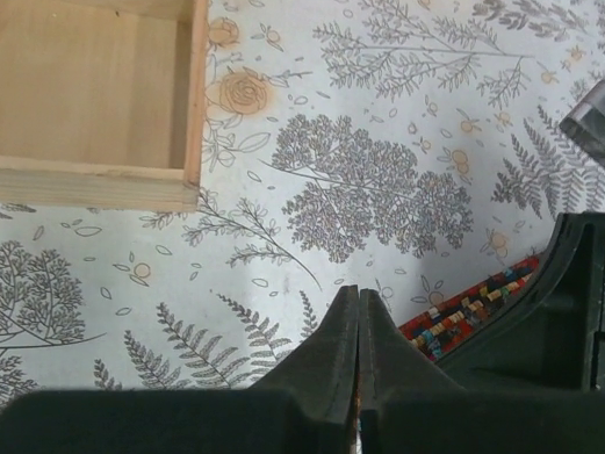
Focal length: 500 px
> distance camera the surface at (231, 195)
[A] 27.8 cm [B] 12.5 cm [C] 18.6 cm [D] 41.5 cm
[A] 27.8 cm
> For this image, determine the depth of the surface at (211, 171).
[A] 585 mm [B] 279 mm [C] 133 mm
[B] 279 mm
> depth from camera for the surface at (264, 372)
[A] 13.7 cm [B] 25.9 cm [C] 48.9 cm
[B] 25.9 cm
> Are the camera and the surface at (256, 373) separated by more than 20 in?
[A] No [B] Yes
[A] No
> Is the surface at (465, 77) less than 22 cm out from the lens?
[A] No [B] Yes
[A] No
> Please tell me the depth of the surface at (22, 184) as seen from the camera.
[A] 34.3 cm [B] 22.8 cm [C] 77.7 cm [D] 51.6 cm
[B] 22.8 cm
